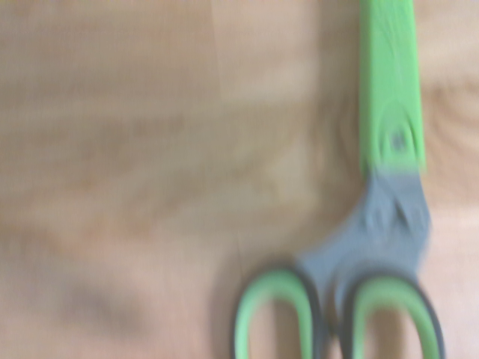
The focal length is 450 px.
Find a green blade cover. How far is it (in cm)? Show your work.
Pixel: (391, 137)
Edges: (360, 87), (419, 85)
Size in the image = √((419 − 360)² + (87 − 85)²) = 59 px
Physical size ≈ 2.0 cm
Depth = focal length × physical size ÷ size in the image = 450 × 2.0 ÷ 59 = 15.3 cm
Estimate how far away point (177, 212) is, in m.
0.174
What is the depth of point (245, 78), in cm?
18.1
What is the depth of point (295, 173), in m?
0.177
